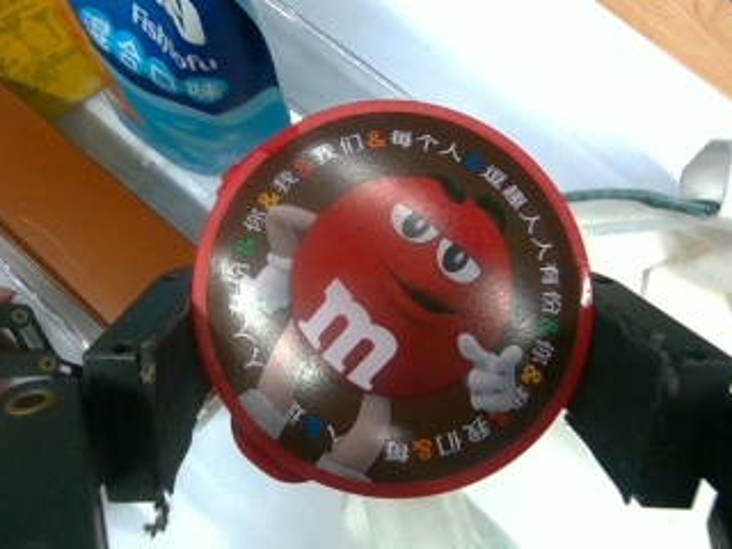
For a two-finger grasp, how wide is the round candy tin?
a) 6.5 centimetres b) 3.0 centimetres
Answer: a) 6.5 centimetres
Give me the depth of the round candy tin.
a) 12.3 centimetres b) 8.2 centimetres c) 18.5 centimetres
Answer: b) 8.2 centimetres
